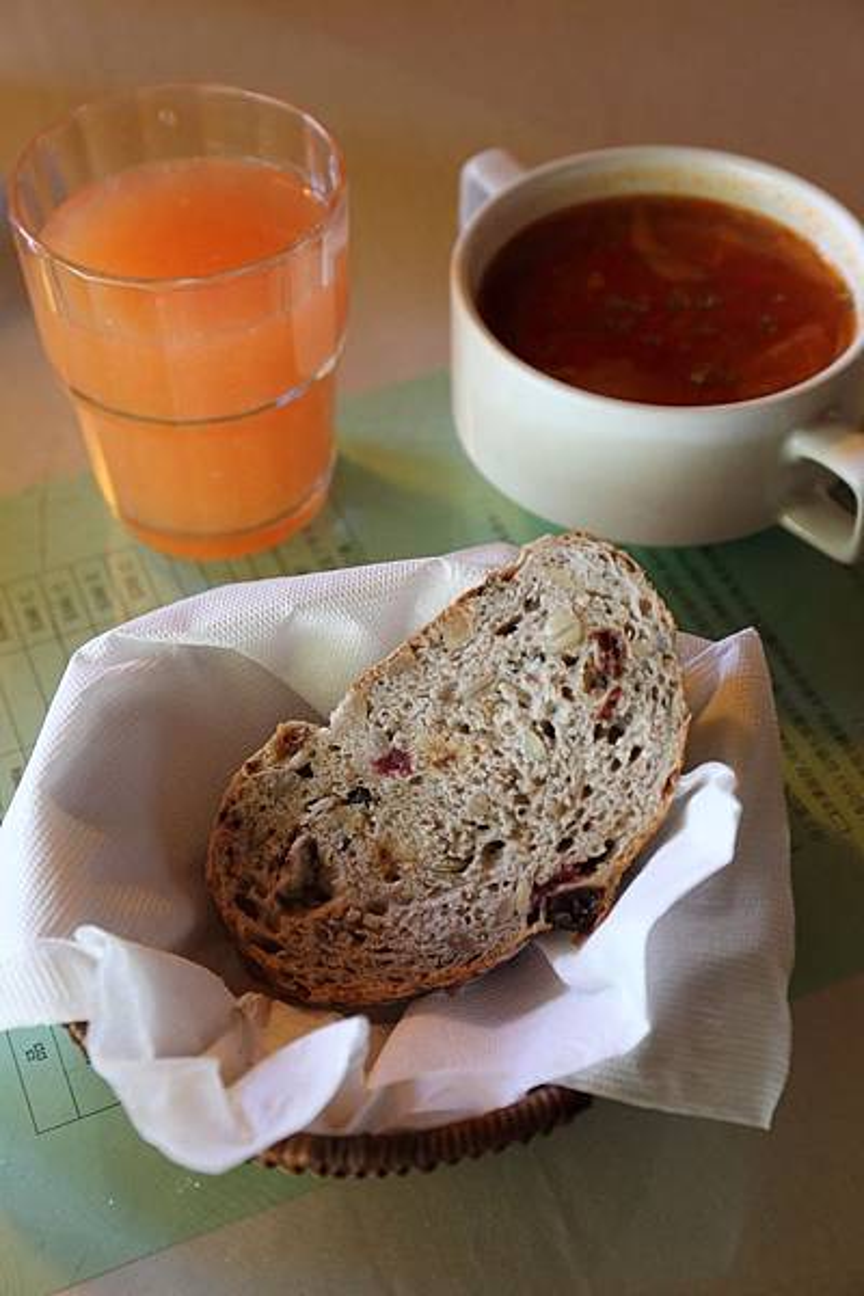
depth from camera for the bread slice 522 millimetres
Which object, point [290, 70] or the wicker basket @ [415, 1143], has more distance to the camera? point [290, 70]
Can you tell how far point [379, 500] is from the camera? 640 millimetres
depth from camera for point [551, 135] 752 millimetres
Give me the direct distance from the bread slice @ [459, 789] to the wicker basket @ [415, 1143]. 95 millimetres
